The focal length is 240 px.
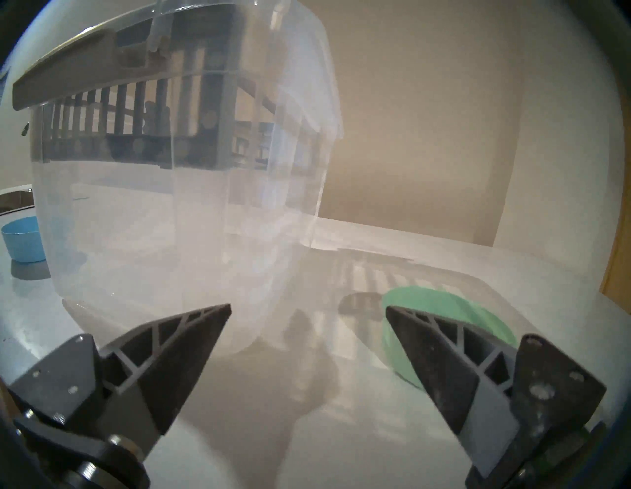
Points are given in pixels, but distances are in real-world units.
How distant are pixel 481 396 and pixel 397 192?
110.7cm

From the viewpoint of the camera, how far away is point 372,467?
0.374 feet

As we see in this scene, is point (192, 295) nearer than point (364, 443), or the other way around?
point (364, 443)

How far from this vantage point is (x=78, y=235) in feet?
0.534

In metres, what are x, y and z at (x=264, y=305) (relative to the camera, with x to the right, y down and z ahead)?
(-0.044, 0.059, 0.219)

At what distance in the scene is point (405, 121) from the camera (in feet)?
3.230

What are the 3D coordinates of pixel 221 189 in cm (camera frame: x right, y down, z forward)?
(-5.0, -2.9, 13.2)

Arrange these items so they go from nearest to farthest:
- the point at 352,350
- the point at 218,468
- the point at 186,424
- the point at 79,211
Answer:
the point at 218,468
the point at 186,424
the point at 79,211
the point at 352,350

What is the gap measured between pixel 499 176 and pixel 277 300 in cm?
121.1

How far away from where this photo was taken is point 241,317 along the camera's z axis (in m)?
0.177

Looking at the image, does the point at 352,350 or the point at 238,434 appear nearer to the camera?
the point at 238,434

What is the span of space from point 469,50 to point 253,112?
128.5 centimetres

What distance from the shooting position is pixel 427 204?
1070mm

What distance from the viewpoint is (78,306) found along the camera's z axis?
0.654ft

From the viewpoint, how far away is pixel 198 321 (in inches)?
3.37

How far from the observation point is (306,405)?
154 millimetres

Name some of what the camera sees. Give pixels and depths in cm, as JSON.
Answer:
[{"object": "green bowl", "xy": [444, 307], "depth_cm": 24.9}]

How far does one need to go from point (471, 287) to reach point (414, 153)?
31.03 inches
